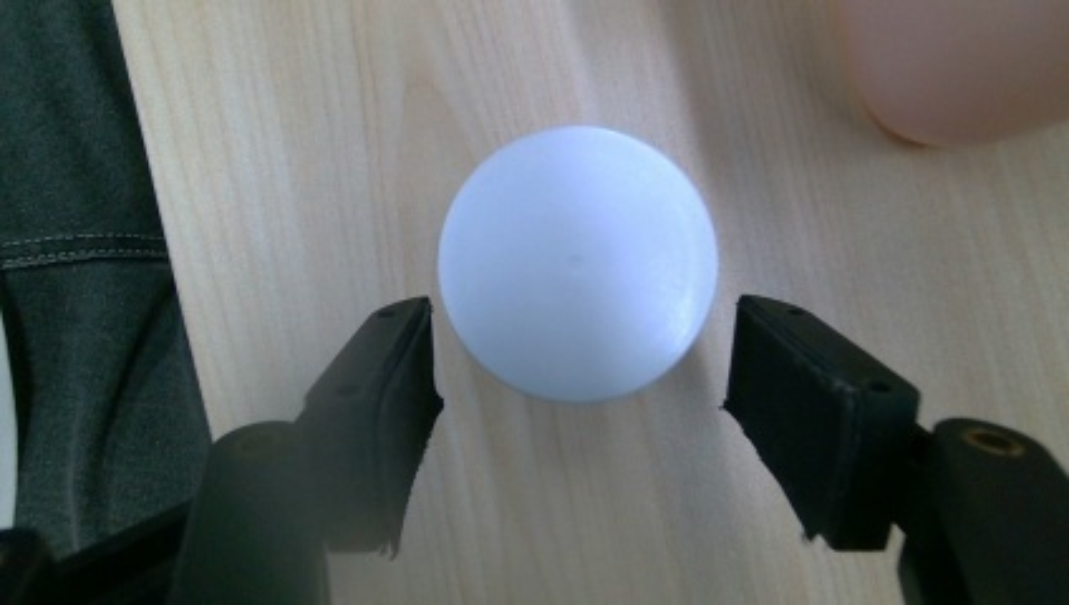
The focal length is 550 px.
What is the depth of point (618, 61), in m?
0.131
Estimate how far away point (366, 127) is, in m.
0.135
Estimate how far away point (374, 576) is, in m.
0.142
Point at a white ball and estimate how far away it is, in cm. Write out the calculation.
Position in the image: (576, 245)
Edges: (439, 264), (717, 264)
Span in the image = 717 - 439 = 278 px
Actual span ≈ 4.2 cm
Depth = focal length × actual span / span in the image = 550 × 4.2 / 278 = 8.3 cm
